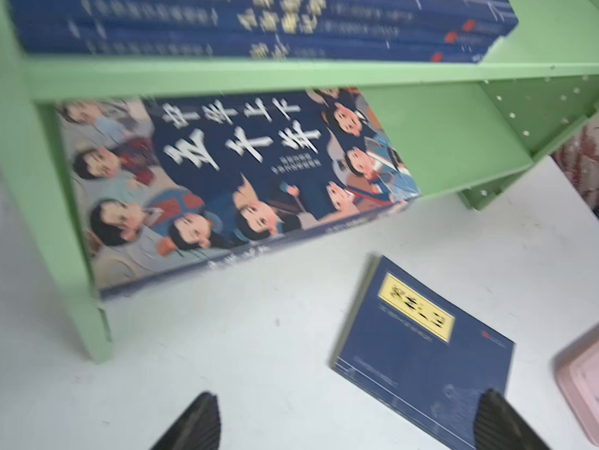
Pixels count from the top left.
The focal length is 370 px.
A shout from the camera bounces off each object. Which of the cartoon-cover book at (205, 180) or the yellow label at (397, 293) sends its echo back slower?
the yellow label
Which direction, left or right, would you tug the yellow label at (397, 293) to get it nearer the middle of the image?
left
Turn the image upside down: which of the yellow label at (397, 293) or the cartoon-cover book at (205, 180) would now appear higher?
the yellow label
With zero at the image's left edge, would a horizontal ruler reading at the cartoon-cover book at (205, 180) exceed one at the yellow label at (397, 293)?
no
